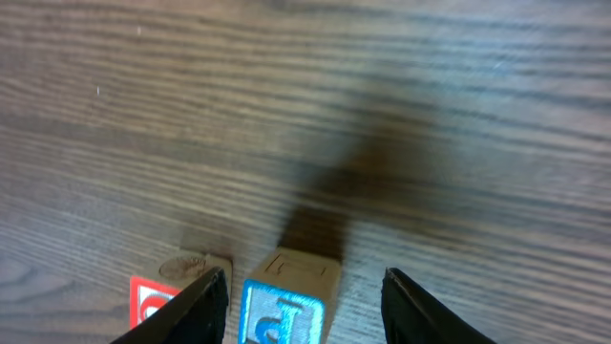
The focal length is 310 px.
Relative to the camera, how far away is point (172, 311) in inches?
2.58

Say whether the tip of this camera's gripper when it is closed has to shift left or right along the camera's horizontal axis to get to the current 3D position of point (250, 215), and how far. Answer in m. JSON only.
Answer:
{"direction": "left", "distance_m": 0.023}

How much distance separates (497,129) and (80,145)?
0.632ft

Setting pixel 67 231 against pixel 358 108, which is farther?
pixel 67 231

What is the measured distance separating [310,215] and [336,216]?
0.01 metres

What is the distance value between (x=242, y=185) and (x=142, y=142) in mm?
57

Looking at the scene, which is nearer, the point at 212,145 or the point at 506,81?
the point at 506,81

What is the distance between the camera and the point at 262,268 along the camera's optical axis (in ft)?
0.38

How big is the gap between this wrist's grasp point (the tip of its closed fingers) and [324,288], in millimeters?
16

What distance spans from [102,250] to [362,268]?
14.0 centimetres

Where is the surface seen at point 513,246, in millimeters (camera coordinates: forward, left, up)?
(109, -74, -27)

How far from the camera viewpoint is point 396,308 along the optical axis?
0.08 metres

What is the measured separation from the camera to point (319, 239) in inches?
5.10

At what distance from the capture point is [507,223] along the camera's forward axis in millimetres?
108

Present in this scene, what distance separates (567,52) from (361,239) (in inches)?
3.66

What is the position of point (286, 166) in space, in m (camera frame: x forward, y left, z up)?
(0.130, 0.007, 0.002)

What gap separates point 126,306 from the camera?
16.7cm

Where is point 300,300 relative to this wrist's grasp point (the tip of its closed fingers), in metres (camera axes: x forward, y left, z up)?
(0.006, 0.001, -0.007)

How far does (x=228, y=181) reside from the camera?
0.455 ft

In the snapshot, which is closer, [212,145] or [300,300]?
[300,300]

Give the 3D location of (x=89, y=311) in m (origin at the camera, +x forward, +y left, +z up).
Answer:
(0.176, 0.123, -0.081)

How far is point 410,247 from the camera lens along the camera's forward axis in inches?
4.69

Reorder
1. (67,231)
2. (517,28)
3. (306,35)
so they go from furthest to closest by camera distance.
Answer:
(67,231) > (306,35) > (517,28)

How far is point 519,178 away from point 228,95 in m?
0.12

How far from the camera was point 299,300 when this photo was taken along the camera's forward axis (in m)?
0.10

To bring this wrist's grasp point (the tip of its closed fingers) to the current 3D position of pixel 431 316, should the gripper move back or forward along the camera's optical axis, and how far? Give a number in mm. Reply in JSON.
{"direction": "back", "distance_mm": 31}

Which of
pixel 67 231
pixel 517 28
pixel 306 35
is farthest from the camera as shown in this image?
pixel 67 231
